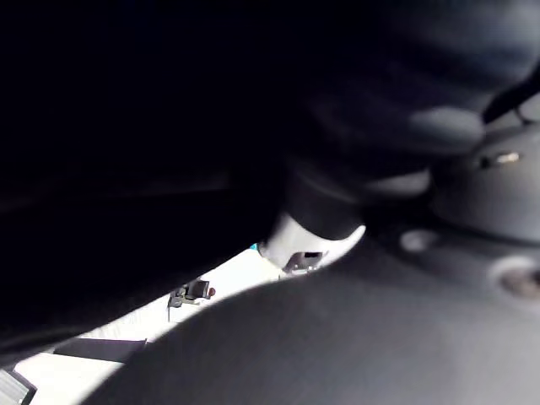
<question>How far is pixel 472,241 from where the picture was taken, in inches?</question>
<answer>About 2.0in.</answer>
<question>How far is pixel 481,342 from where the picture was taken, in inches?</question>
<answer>About 1.5in.</answer>
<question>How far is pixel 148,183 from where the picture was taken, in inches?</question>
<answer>About 2.7in.</answer>
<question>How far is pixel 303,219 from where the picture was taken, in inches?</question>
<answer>About 3.1in.</answer>
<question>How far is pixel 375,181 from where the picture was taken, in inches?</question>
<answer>About 2.2in.</answer>
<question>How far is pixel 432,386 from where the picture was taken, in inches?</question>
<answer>About 1.9in.</answer>
